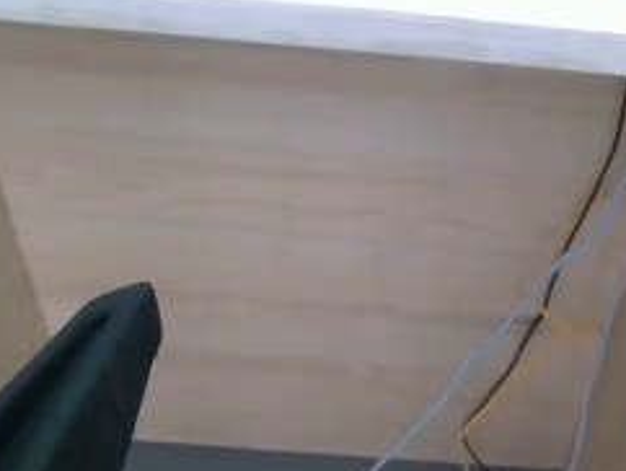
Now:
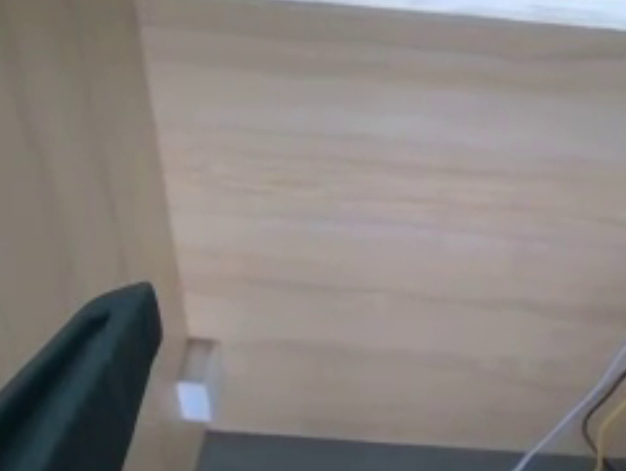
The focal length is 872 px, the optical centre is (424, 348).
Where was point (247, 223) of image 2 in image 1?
[89, 227]
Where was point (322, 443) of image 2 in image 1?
[200, 450]
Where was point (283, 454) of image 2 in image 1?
[159, 460]
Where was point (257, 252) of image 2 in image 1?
[104, 256]
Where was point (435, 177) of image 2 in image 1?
[273, 180]
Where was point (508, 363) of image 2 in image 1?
[377, 370]
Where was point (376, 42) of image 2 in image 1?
[190, 42]
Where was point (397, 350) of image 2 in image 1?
[262, 356]
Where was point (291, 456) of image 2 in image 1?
[167, 463]
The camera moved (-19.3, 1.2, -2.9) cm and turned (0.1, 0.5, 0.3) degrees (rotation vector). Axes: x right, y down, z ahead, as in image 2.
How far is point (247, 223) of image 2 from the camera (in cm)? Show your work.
In image 1: (89, 227)
Lens distortion: small
With the camera's turn undone = (89, 227) rotated by (-0.1, -0.5, -0.3) degrees = (80, 230)
Shift in x = 80 − 247 = -167 px
Pixels from centre = 80 − 424 = -344 px
Depth = (focal length × move right − pixels from centre × move ahead) / shift = (872 × (-19.3) − (-344) × (-2.9)) / (-167) = (-16829.6 − 997.6) / (-167) = -17827.2 / (-167) = 106.7 cm
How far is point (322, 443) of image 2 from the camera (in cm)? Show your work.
In image 1: (200, 450)
Lens distortion: small
With the camera's turn undone = (200, 450) rotated by (-0.1, -0.5, -0.3) degrees = (192, 453)
Shift in x = 192 − 322 = -130 px
Pixels from centre = 192 − 424 = -232 px
Depth = (focal length × move right − pixels from centre × move ahead) / shift = (872 × (-19.3) − (-232) × (-2.9)) / (-130) = (-16829.6 − 672.8) / (-130) = -17502.4 / (-130) = 134.6 cm
